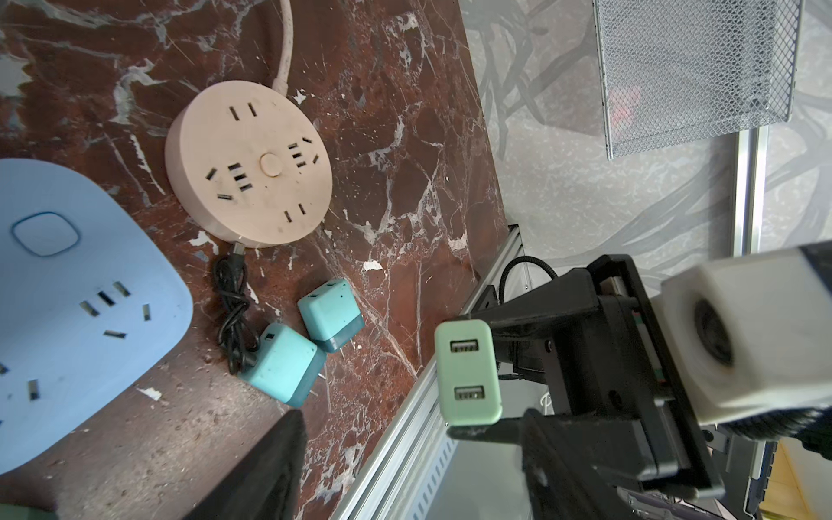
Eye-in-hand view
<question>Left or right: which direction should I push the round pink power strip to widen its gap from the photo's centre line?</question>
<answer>Left.</answer>
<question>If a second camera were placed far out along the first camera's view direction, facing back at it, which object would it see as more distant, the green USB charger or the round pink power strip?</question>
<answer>The green USB charger.</answer>
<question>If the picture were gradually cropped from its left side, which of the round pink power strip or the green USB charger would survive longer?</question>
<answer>The green USB charger.</answer>
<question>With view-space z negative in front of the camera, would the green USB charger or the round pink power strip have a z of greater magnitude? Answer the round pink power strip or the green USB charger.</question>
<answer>The round pink power strip.</answer>
